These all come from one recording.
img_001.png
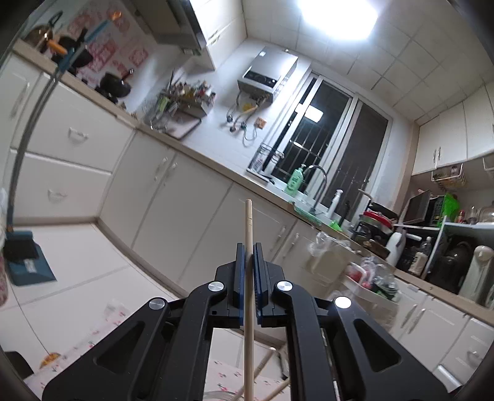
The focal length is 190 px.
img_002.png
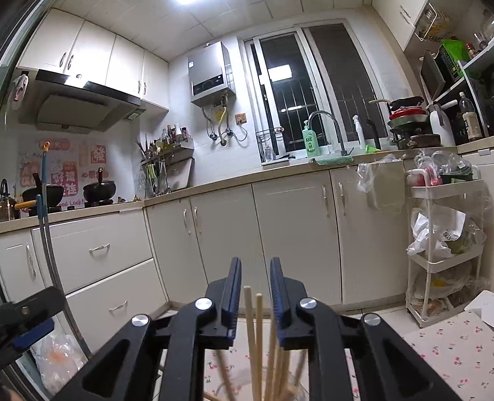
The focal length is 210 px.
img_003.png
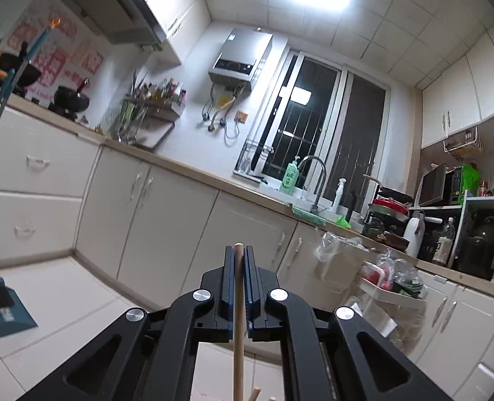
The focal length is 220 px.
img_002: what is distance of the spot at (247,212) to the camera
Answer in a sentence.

Seen from the camera, the spot at (247,212) lies at a depth of 3.4 ft.

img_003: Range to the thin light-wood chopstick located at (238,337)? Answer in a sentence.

Seen from the camera, the thin light-wood chopstick located at (238,337) lies at a depth of 0.3 ft.

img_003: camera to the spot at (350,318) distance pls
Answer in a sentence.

The z-distance from the camera to the spot at (350,318) is 0.2 ft.

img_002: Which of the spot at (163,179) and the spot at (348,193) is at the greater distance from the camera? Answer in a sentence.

For the spot at (163,179) versus the spot at (348,193), the deeper object is the spot at (163,179).

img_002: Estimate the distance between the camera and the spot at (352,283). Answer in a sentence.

By my estimate, the spot at (352,283) is 2.8 ft from the camera.

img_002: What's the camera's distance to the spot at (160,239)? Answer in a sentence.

The range from the camera to the spot at (160,239) is 4.1 ft.

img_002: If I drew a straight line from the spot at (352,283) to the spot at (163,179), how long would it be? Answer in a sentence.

The Euclidean distance from the spot at (352,283) to the spot at (163,179) measures 5.1 ft.

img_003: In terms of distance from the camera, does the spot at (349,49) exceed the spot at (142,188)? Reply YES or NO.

YES.

